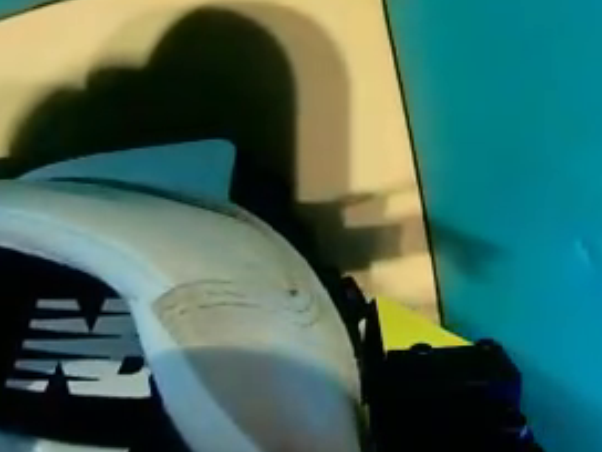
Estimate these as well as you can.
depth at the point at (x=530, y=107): 10.3 cm.
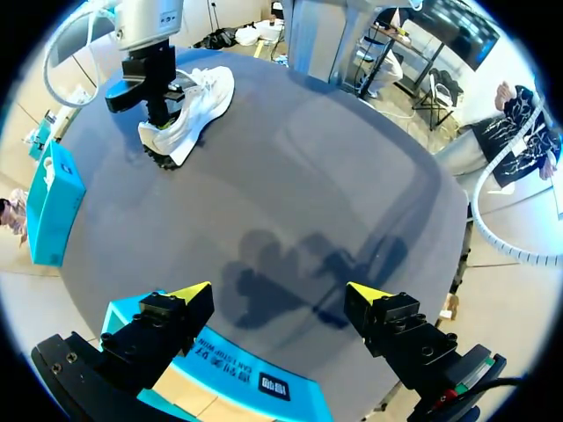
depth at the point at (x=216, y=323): 27.9 cm.
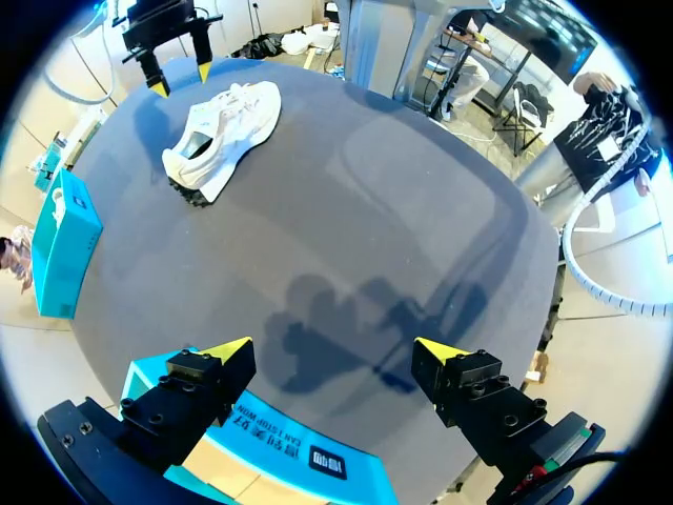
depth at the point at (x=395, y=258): 33.2 cm.
